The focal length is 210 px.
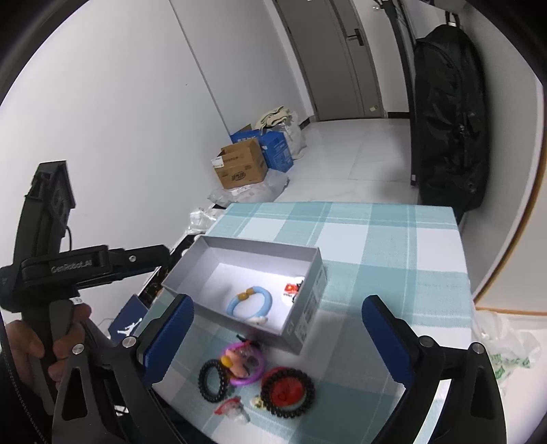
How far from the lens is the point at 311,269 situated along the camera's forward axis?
0.193 m

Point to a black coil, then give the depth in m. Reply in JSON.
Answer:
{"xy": [213, 378], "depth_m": 0.190}

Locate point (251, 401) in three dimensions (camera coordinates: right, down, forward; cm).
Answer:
(-2.6, 16.0, 15.7)

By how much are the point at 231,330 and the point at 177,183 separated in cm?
103.6

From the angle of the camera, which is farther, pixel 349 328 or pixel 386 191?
pixel 386 191

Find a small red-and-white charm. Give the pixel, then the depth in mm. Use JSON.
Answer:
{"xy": [231, 408], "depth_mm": 150}

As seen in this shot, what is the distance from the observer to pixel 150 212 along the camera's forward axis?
93.3 centimetres

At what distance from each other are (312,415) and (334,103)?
8.637ft

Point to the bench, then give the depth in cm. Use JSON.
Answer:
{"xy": [376, 245], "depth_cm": 26.1}

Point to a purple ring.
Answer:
(244, 362)

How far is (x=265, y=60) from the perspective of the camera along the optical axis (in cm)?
146.4

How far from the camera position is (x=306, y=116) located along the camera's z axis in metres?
2.263

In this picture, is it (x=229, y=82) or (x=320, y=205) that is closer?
(x=320, y=205)

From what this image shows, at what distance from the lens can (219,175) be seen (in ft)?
3.895

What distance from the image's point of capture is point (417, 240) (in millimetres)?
238

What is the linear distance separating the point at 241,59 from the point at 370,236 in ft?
5.763

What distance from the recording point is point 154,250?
0.516ft

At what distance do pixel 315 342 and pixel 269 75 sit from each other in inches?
83.43

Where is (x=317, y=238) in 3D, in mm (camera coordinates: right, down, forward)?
(57, 2, 309)

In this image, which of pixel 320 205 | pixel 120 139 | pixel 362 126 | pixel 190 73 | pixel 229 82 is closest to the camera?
pixel 320 205

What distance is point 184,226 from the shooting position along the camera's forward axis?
1122 mm

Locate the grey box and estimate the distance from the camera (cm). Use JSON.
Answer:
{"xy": [309, 309], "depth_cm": 19.9}

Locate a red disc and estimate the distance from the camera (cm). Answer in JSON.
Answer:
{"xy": [287, 389], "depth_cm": 16.0}
